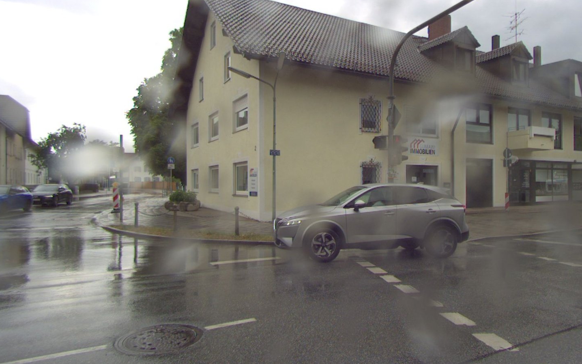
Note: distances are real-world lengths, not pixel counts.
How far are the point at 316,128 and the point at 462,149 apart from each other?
8.97m

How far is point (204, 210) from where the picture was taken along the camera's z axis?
18.9 meters

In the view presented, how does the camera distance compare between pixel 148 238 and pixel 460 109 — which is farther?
pixel 460 109

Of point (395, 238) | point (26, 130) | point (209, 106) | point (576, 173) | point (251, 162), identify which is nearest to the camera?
point (395, 238)

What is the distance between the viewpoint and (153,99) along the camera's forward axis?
33.4m

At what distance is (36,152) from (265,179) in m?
60.0

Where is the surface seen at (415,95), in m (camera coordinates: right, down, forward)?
(6.13, -4.08, 19.30)

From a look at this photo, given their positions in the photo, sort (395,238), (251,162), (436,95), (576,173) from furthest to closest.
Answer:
(576,173) → (436,95) → (251,162) → (395,238)

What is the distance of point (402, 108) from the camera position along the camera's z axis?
19064 mm

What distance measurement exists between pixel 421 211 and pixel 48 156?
6263cm

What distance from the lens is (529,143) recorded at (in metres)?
21.3

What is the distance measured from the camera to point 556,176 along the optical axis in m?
24.8

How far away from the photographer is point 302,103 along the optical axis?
650 inches

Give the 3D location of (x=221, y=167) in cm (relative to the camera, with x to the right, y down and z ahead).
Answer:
(-340, -66, 1975)

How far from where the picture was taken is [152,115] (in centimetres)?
3210

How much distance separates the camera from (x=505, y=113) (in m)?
22.6

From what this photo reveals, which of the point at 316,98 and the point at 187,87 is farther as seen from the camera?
the point at 187,87

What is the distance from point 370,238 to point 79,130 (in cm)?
6222

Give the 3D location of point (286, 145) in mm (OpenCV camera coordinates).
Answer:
(-165, -1441, 16176)

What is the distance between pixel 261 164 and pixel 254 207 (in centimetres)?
167

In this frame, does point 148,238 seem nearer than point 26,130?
Yes

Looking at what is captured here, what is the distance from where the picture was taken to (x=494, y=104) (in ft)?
71.8

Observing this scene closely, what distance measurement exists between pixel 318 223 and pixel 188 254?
19.4 m
